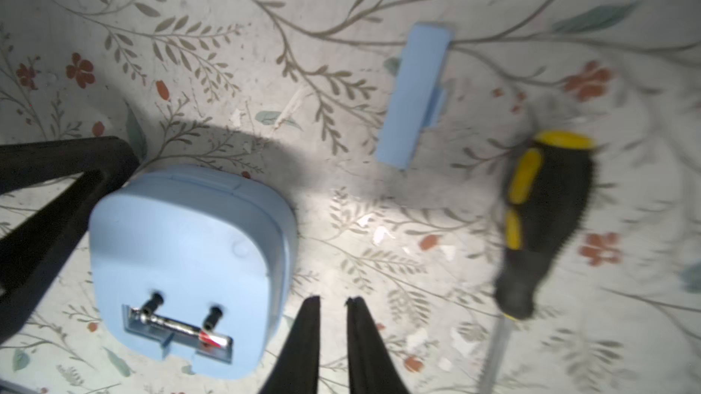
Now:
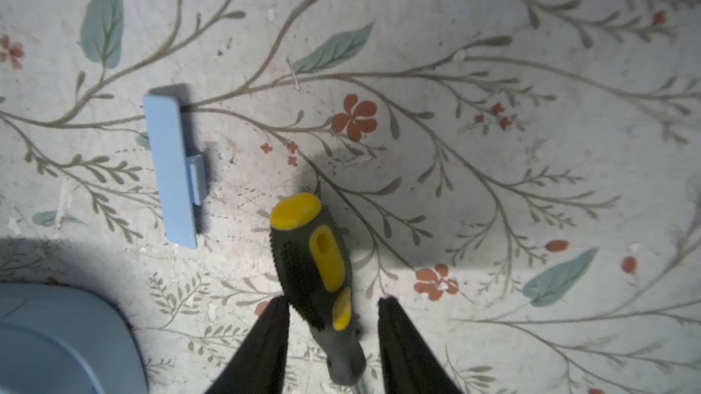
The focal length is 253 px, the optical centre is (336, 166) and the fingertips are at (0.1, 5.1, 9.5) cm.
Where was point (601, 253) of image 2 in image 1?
out of view
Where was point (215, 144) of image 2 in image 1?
[453, 81]
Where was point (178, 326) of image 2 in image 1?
[341, 242]
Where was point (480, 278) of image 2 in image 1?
[644, 253]
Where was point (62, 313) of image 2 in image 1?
[268, 200]
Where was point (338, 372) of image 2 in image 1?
[514, 303]
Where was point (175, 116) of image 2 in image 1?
[443, 48]
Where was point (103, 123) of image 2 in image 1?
[360, 42]
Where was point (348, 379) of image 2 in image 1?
[522, 312]
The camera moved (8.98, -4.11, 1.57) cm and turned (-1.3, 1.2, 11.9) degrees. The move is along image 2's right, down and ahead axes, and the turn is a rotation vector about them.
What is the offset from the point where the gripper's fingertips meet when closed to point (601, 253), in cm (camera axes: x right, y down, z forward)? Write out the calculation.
Match in image 1: out of view, so can't triangulate
Depth by eye ≈ 10.6 cm
Right of the camera ≈ 11.2 cm
Down from the camera ≈ 3.4 cm
From the fingertips = (right, down, depth) - fingertips = (11.2, 3.4, 10.6) - (0.1, 5.1, 9.5) = (11.1, -1.7, 1.1) cm
If I closed now, would that point be between the fingertips? no
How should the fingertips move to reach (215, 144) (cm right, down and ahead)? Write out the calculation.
Match in image 1: (453, 81)
Lens distortion: small
Without the rotation = (453, 81) rotated by (1.3, -1.2, -11.9) degrees = (427, 54)
Shift in x = 427 - 215 = 212 px
Pixels from centre = 427 - 336 = 91 px
Depth = (focal length · move right - pixels from centre · move ahead) / shift = (253 · 8.98 - 91 · 1.57) / 212 = (2271.94 - 142.87) / 212 = 2129.07 / 212 = 10.0 cm
Right of the camera = (x - centre x) · depth / focal length = (215 - 336) · 10.0 / 253 = -4.8 cm
Down from the camera = (y - centre y) · depth / focal length = (144 - 166) · 10.0 / 253 = -0.9 cm
From the fingertips = (right, down, depth) - fingertips = (-4.8, -0.9, 10.0) - (0.1, 5.1, 9.5) = (-4.9, -6.0, 0.5) cm
If I closed now, would that point be between the fingertips? no
